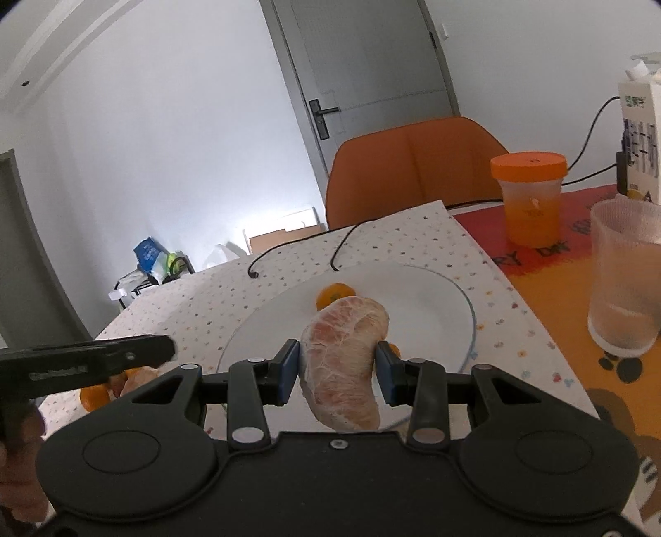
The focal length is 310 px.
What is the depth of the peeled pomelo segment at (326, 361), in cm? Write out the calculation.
Actual span ~ 2.8 cm
Edges: (301, 359), (373, 366)
Span in pixels = sqrt((373 - 301)**2 + (366 - 359)**2) = 72 px
Depth = focal length * actual span / span in pixels = 310 * 2.8 / 72 = 12.1 cm
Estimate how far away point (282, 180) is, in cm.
167.4
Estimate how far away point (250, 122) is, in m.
1.526
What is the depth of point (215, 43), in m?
1.299
